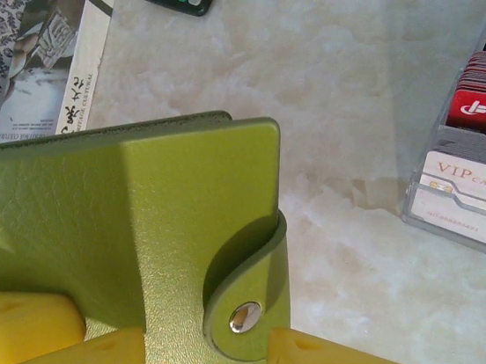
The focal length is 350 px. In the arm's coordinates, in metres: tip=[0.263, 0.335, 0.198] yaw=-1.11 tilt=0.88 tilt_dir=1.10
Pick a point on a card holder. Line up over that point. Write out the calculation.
Card holder: pixel (124, 211)
Going straight down, the gripper lands at: (213, 343)
Error right in the picture ≈ -0.003 m
Error up in the picture ≈ 0.033 m
Picture right, in the arm's axes = (cos(yaw), sin(yaw)) = (cos(-1.11), sin(-1.11)) = (0.445, -0.896)
Picture up, in the arm's axes = (-sin(yaw), cos(yaw)) = (0.896, 0.445)
Move = error right × picture right + error up × picture up = -0.003 × (0.445, -0.896) + 0.033 × (0.896, 0.445) = (0.028, 0.017) m
Target = tip + move = (0.263, 0.335) + (0.028, 0.017) = (0.291, 0.352) m
Distance to move = √(0.028² + 0.017²) = 0.033 m
Lined up before moving (within 0.02 m)? 0.033 ≥ 0.02, so no
